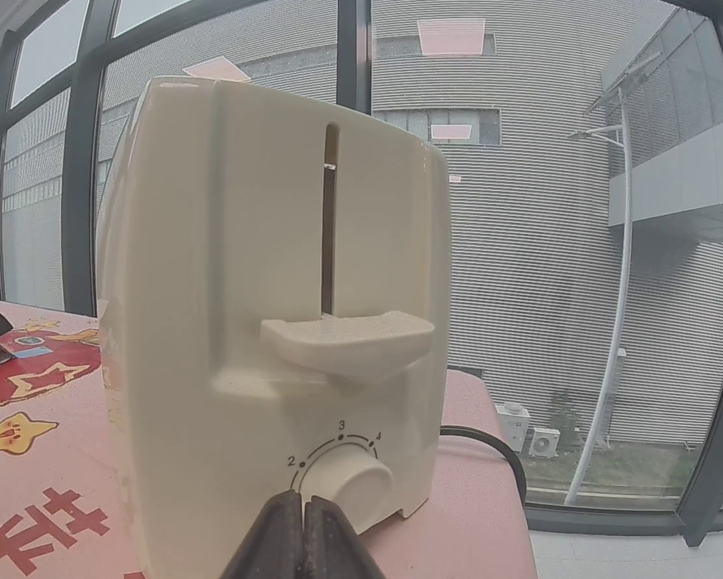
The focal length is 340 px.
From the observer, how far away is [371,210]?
111mm

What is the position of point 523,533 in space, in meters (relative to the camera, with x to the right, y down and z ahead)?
(0.078, 0.107, 0.125)

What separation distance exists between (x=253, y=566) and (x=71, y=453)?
0.553 feet

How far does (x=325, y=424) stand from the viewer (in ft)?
0.317

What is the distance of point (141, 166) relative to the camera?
2.67 inches

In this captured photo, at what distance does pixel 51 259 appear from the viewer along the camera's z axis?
1.577 metres

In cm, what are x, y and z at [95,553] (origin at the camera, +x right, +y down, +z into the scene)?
(-9.7, 10.0, 7.9)

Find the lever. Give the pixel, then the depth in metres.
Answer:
[345, 336], 0.084 metres

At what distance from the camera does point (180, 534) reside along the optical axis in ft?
0.242

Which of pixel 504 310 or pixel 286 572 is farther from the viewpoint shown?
pixel 504 310

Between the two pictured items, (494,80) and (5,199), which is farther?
(5,199)

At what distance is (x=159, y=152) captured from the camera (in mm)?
70

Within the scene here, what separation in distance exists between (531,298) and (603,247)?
0.908 feet

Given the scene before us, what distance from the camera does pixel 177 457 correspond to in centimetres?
7.4

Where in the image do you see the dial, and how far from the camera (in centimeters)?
(345, 469), 9.1 centimeters

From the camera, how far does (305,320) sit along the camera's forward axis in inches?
3.79

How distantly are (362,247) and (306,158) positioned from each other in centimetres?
3.2

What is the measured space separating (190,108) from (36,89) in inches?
113.34

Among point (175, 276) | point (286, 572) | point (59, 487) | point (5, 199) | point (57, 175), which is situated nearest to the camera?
point (286, 572)
